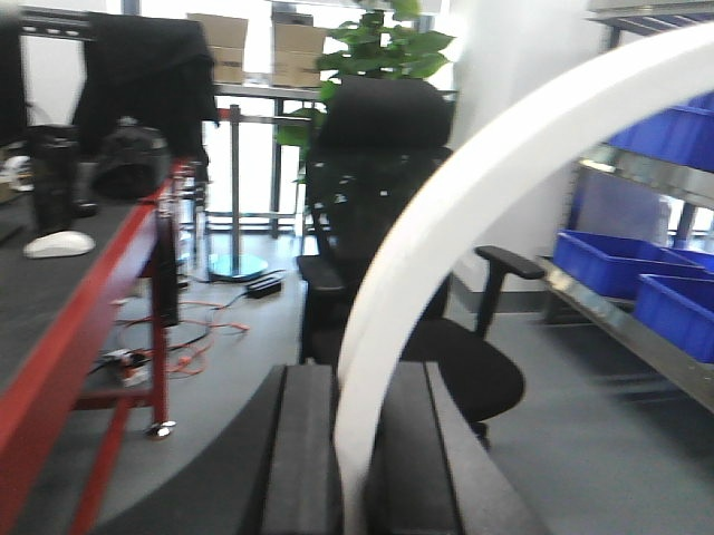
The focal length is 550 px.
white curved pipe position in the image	(446, 213)
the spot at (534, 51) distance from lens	2.1 m.
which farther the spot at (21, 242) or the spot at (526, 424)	The spot at (526, 424).
